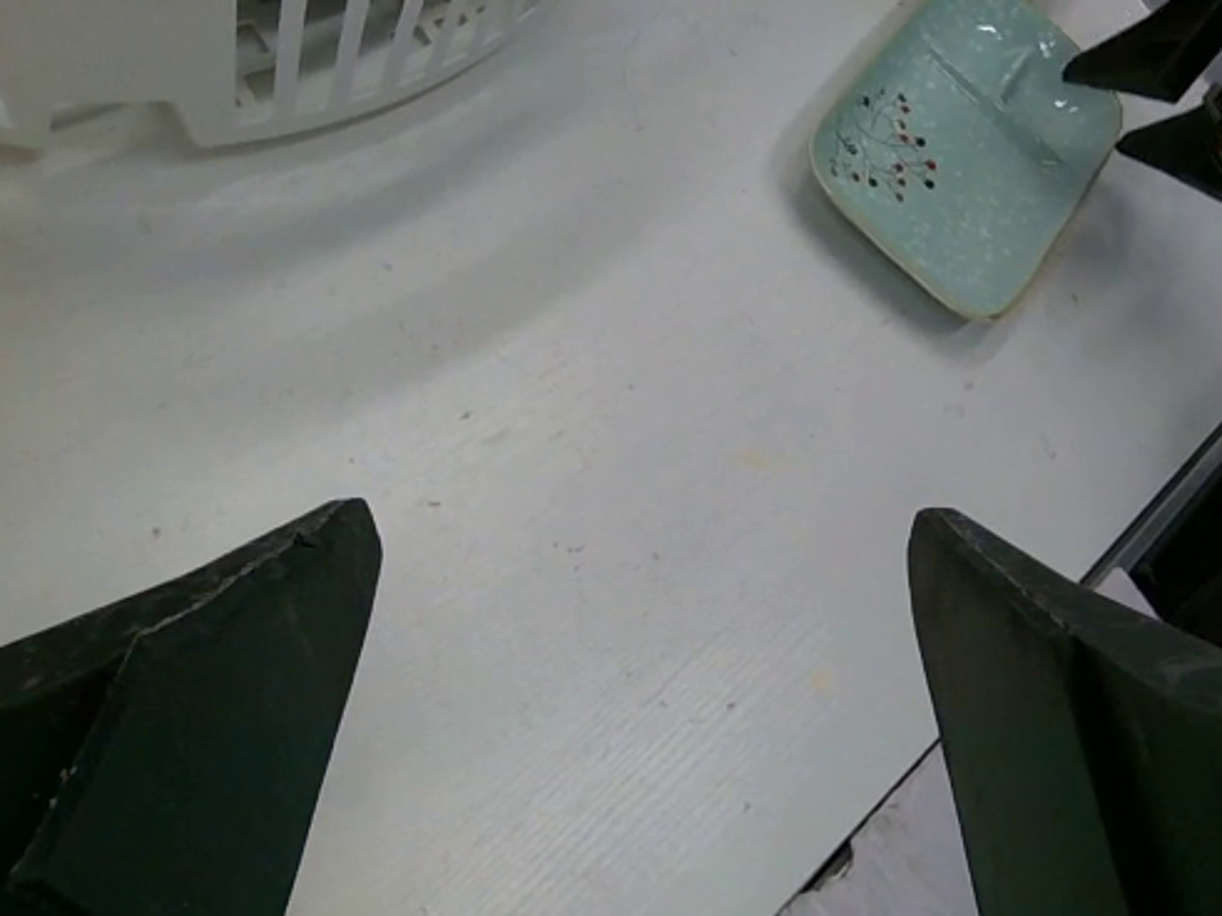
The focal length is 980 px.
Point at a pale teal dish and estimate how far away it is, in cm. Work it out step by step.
Location: (959, 153)
Edges: (876, 60), (1067, 220)
Span in the image = √((1067 - 876)² + (220 - 60)²) = 249 px
True span ≈ 13.1 cm
Distance from the camera = focal length × true span / span in the image = 980 × 13.1 / 249 = 51.6 cm
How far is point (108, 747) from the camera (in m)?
0.082
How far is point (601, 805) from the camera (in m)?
0.355
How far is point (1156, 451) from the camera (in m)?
0.516
